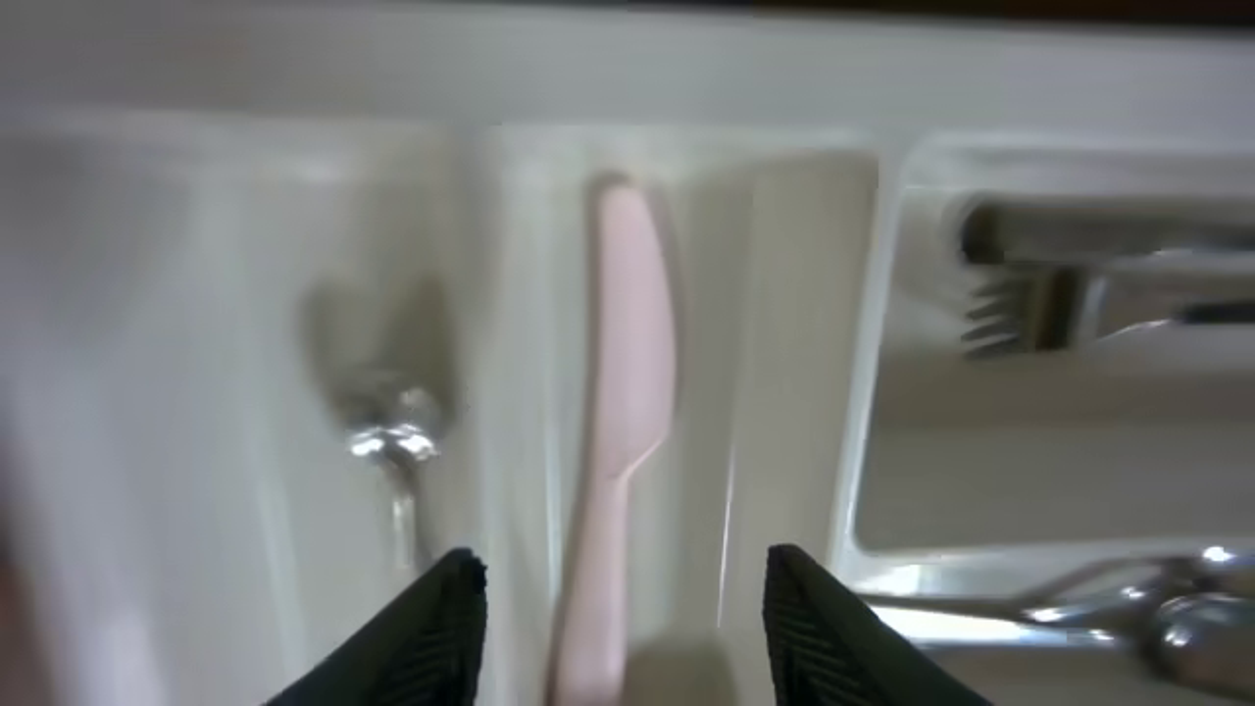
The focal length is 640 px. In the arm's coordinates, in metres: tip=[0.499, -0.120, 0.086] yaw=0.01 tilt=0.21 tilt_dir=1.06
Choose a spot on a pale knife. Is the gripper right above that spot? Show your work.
Pale knife: pixel (618, 393)
Spot straight below the gripper: (594, 390)
Offset right in the image ~ 0.007 m
Offset up in the image ~ -0.001 m
Image right, in the arm's axes = (cos(yaw), sin(yaw)) = (cos(0.01), sin(0.01)) = (1.000, 0.010)
Image up, in the arm's axes = (-sin(yaw), cos(yaw)) = (-0.010, 1.000)
Move = offset right * image right + offset up * image up = 0.007 * (1.000, 0.010) + (-0.001) * (-0.010, 1.000) = (0.007, -0.001) m
Goal = tip + move = (0.499, -0.120) + (0.007, -0.001) = (0.506, -0.121) m
Distance to move = sqrt(0.007**2 + (-0.001)**2) = 0.007 m
Lined up (within 0.02 m)? 0.007 < 0.02, so yes
